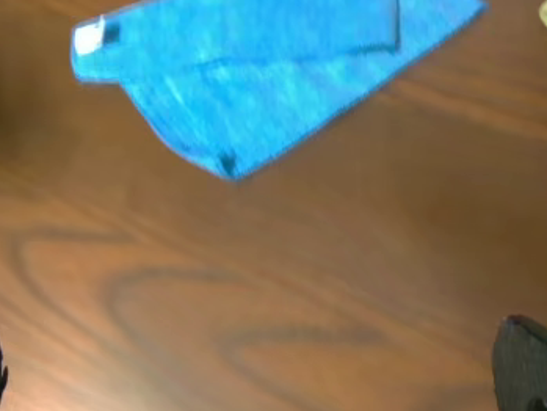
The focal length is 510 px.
**Question:** To drag the white tag seen at (90,33) toward the middle of the image, which side of it do you hold, right or left?
**Answer:** right

**Question:** To drop the white tag seen at (90,33) out of the shot soonest, which way should the camera pan, left or right?
**Answer:** right

